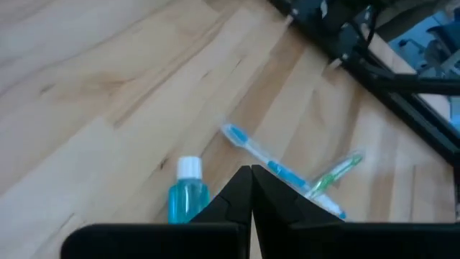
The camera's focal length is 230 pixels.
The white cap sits 20.5cm from the camera.
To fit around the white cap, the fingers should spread 2.1cm.
